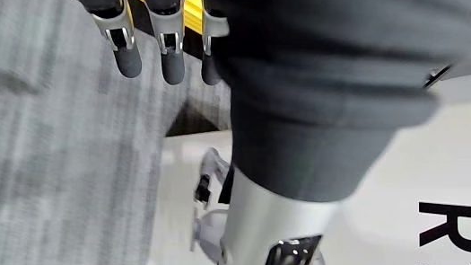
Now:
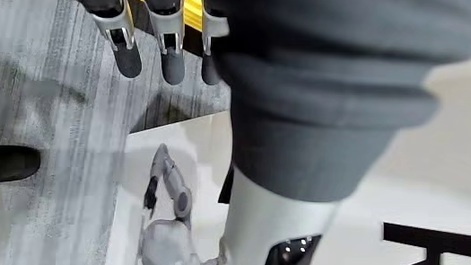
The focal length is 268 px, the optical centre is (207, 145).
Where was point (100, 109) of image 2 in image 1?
[141, 116]
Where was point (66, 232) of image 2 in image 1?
[119, 224]
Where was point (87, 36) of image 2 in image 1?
hidden
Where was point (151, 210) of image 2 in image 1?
[205, 202]
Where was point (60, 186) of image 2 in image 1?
[113, 184]
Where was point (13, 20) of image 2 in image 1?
[68, 35]
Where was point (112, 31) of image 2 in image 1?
on the gripper
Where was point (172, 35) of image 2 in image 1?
on the gripper
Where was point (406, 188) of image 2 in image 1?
[433, 180]
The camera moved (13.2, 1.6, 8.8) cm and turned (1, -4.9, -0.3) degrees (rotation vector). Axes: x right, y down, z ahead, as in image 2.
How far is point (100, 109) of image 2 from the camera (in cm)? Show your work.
Match in image 1: (141, 116)
Lens distortion: small
With the camera's turn undone = (141, 116) rotated by (-1, 4.9, 0.3) degrees = (165, 121)
Shift in x = 165 - 100 = 65 px
Pixels from centre = 165 - 207 = -42 px
Depth = (focal length · move right - pixels from centre · move ahead) / shift = (268 · 13.2 - (-42) · 8.8) / 65 = (3537.6 - (-369.6)) / 65 = 3907.2 / 65 = 60.1 cm
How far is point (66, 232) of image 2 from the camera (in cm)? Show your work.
Match in image 1: (119, 224)
Lens distortion: small
With the camera's turn undone = (119, 224) rotated by (-1, 4.9, 0.3) degrees = (143, 227)
Shift in x = 143 - 66 = 77 px
Pixels from centre = 143 - 207 = -64 px
Depth = (focal length · move right - pixels from centre · move ahead) / shift = (268 · 13.2 - (-64) · 8.8) / 77 = (3537.6 - (-563.2)) / 77 = 4100.8 / 77 = 53.3 cm
